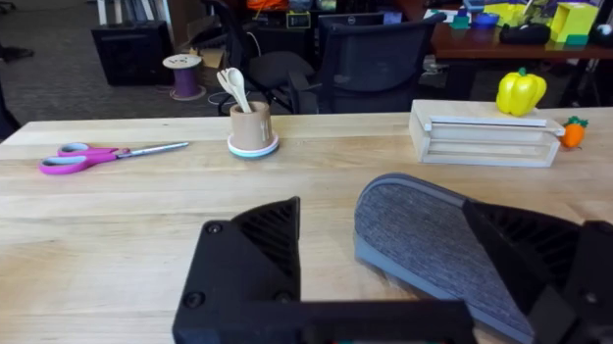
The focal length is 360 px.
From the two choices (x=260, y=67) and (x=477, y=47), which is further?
(x=260, y=67)

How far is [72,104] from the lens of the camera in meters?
3.093

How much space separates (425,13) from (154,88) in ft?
8.431

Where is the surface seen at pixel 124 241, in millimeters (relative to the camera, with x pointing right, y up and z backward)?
(-211, -80, -411)

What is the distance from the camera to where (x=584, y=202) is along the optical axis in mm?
456

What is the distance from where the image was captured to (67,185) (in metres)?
0.498

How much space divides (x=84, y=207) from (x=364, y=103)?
122.0 cm

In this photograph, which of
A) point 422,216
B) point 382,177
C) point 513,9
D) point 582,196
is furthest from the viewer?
point 513,9

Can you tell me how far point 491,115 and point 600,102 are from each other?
87.99 inches

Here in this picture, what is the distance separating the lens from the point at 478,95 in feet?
9.373

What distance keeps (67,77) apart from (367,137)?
13.255 ft

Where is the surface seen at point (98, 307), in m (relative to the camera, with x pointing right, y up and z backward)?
(-0.200, -0.130, -0.341)

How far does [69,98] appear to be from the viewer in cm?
321.2

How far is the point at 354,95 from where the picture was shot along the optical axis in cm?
147.4

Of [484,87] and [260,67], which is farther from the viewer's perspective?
[484,87]

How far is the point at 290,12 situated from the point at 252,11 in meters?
0.407

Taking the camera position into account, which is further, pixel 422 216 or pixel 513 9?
pixel 513 9

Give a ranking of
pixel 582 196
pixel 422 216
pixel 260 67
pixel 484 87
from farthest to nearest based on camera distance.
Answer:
1. pixel 484 87
2. pixel 260 67
3. pixel 582 196
4. pixel 422 216

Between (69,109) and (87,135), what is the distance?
294.8 cm

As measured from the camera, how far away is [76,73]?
12.178ft

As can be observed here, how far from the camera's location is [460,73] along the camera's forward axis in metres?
1.486

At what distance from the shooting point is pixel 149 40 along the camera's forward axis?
336.3 cm

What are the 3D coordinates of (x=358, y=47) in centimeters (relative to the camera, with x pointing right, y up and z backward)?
(19.4, 46.6, -134.2)
